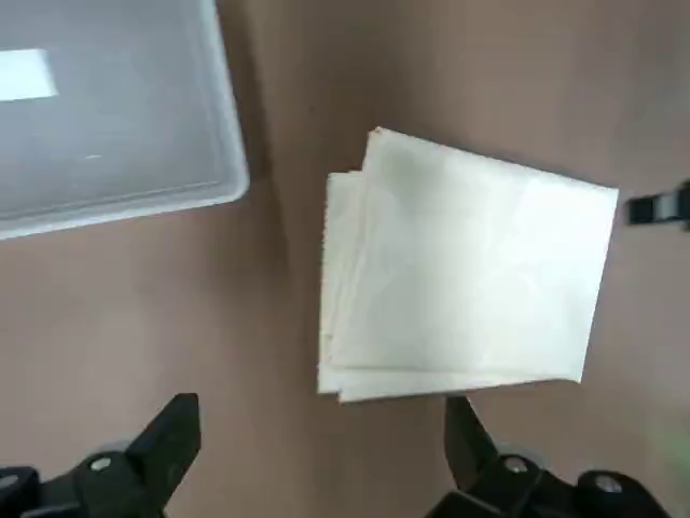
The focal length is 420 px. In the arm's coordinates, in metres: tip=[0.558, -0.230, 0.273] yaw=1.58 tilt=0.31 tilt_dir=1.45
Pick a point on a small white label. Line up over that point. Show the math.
Small white label: pixel (25, 72)
Spot straight below the gripper: (259, 273)
Error right in the image: about -0.180 m
Error up in the image: about 0.176 m
Image right, in the arm's axes = (cos(yaw), sin(yaw)) = (cos(1.58), sin(1.58)) = (-0.009, 1.000)
Image up, in the arm's axes = (-sin(yaw), cos(yaw)) = (-1.000, -0.009)
Move = error right * image right + error up * image up = -0.180 * (-0.009, 1.000) + 0.176 * (-1.000, -0.009) = (-0.174, -0.182) m
New position = tip + move = (0.558, -0.230) + (-0.174, -0.182) = (0.384, -0.412) m
Length of the move = sqrt((-0.174)^2 + (-0.182)^2) = 0.252 m
Already lined up (within 0.02 m)? 0.252 >= 0.02, so no
